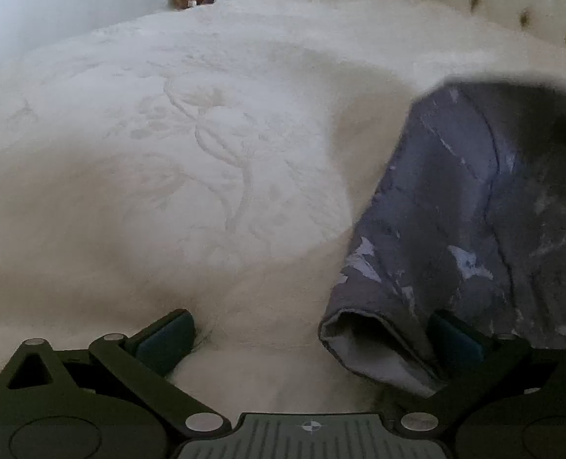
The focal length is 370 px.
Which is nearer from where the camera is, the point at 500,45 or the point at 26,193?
the point at 26,193

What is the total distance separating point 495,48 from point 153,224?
719 mm

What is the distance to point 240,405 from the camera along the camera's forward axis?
11.2cm

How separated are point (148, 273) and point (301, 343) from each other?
0.07 metres

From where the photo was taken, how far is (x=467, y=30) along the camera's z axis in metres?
0.64

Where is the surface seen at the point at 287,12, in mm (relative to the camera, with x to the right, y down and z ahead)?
(2, -391, 579)

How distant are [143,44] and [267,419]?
0.42 metres

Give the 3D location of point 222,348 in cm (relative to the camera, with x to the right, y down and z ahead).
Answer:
(-2.3, 4.3, 12.9)

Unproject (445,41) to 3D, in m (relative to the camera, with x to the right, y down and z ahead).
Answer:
(0.284, -0.339, 0.548)

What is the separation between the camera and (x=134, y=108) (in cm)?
24.6

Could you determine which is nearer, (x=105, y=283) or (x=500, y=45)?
(x=105, y=283)

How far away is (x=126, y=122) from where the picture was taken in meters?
0.23

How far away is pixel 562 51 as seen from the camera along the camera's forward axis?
654 mm

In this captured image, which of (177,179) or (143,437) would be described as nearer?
(143,437)

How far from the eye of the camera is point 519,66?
1.700 ft

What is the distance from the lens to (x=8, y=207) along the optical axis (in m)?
0.15

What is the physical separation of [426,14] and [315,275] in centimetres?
81.0

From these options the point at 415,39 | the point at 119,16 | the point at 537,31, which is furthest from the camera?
the point at 119,16

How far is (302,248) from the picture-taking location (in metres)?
0.17

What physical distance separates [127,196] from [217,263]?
6.5cm

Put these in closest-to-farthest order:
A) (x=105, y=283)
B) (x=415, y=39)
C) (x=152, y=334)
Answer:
(x=152, y=334) → (x=105, y=283) → (x=415, y=39)

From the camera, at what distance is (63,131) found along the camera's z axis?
211mm

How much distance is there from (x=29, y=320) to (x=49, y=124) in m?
0.16
